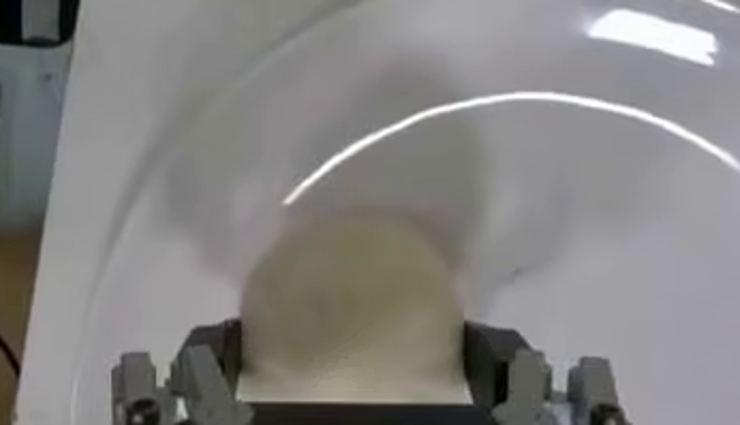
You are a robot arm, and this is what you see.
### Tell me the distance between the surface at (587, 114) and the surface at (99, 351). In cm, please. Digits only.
19.1

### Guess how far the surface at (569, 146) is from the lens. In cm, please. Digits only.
25.6

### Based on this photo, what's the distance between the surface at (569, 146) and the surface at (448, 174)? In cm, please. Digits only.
4.5

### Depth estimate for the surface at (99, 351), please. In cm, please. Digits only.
23.9

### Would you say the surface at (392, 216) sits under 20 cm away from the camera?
no

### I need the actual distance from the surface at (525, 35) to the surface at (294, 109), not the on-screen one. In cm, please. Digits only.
8.4

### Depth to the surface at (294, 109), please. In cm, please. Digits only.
24.2

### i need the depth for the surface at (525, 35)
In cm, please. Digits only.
24.4

